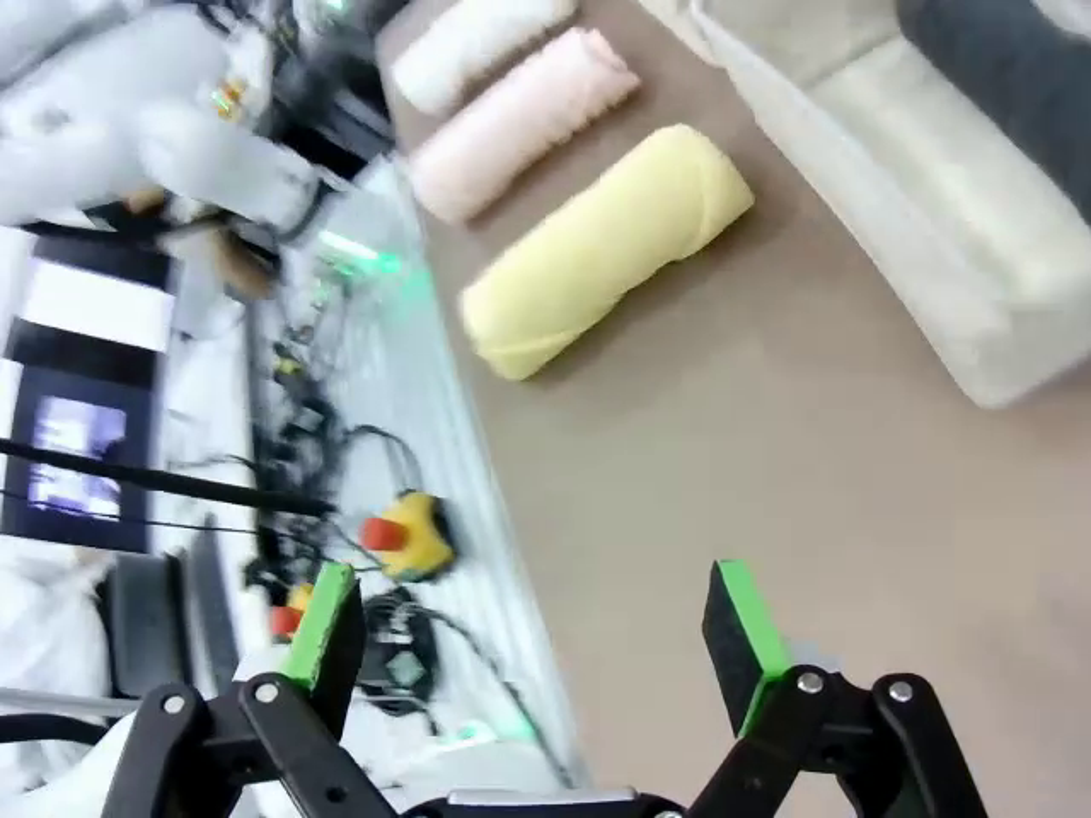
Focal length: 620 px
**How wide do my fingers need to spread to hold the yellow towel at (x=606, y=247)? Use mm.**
73 millimetres

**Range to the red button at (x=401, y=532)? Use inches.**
About 25.6 inches.

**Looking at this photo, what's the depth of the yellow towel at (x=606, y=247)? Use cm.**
37.9 centimetres, roughly.

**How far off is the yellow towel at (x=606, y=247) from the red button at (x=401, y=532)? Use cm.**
It's about 40.6 centimetres.

